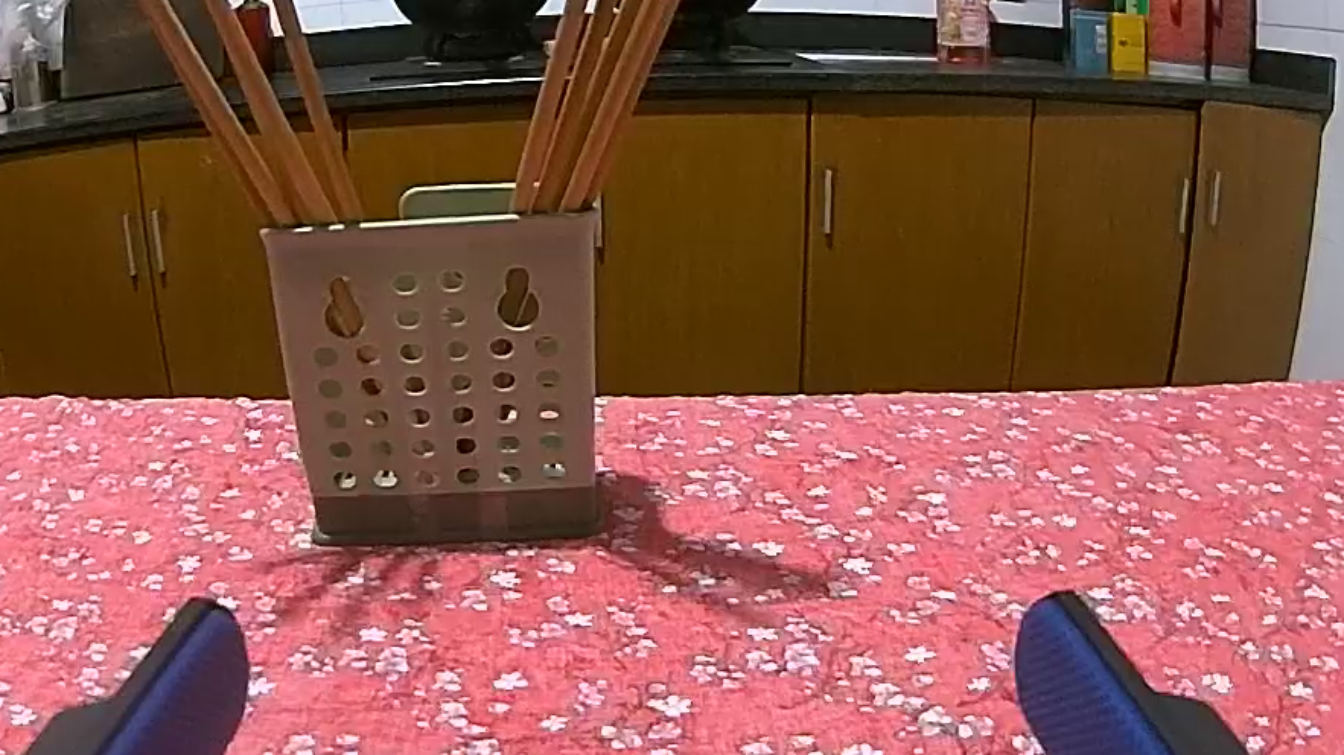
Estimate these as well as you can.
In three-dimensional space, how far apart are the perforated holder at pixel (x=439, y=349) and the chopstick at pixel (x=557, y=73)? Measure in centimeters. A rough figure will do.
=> The distance is about 12 centimetres.
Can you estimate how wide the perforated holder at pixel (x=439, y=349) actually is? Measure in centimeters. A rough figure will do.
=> Best guess: 13 centimetres.
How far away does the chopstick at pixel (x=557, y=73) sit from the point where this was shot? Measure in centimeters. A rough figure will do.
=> Roughly 31 centimetres.
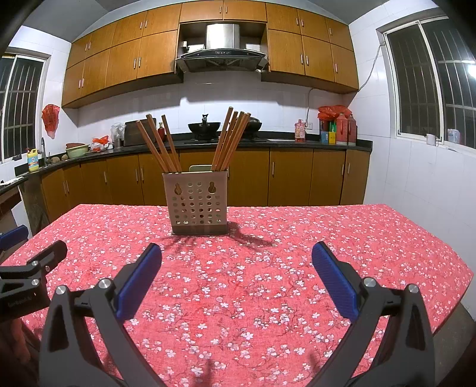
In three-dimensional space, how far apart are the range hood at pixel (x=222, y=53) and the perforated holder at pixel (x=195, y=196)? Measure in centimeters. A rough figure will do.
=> The distance is about 158 centimetres.
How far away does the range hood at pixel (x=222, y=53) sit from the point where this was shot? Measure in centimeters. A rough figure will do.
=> Roughly 129 centimetres.
